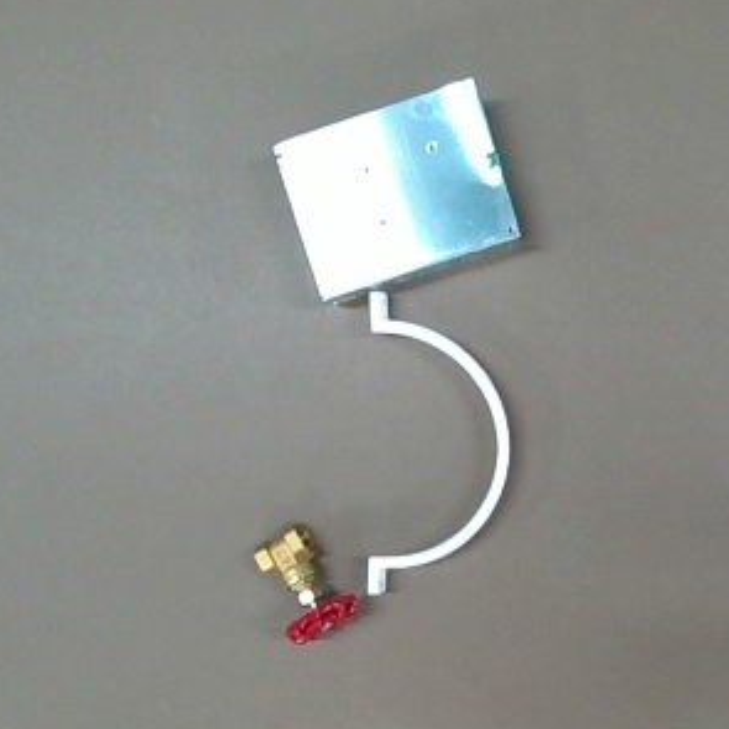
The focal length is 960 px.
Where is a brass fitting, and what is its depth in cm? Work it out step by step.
Location: (290, 554)
Edges: (272, 540), (325, 583)
Apparent size = √((325 - 272)² + (583 - 540)²) = 68 px
True size ≈ 4.8 cm
Distance = focal length · true size / apparent size = 960 · 4.8 / 68 = 67.8 cm
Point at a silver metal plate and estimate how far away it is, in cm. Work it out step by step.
Location: (396, 189)
Edges: (300, 225), (499, 158)
Apparent size = √((499 - 300)² + (225 - 158)²) = 210 px
True size ≈ 12.9 cm
Distance = focal length · true size / apparent size = 960 · 12.9 / 210 = 59.0 cm
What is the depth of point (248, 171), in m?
0.624
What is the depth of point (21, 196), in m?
0.631
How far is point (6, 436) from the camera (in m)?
0.654
